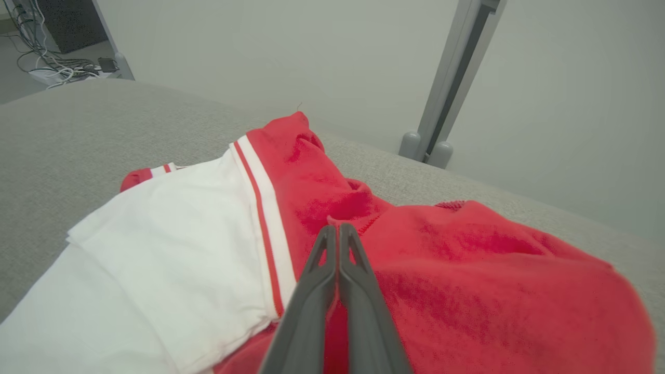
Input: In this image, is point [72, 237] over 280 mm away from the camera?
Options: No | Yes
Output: No
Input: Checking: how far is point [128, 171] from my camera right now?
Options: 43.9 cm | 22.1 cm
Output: 22.1 cm
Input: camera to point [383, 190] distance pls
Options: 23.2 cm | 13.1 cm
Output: 23.2 cm
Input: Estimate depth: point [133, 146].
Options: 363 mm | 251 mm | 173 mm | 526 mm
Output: 251 mm
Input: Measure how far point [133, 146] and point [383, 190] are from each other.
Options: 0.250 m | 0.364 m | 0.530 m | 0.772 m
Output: 0.250 m
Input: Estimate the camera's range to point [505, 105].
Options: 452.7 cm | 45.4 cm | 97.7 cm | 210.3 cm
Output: 45.4 cm
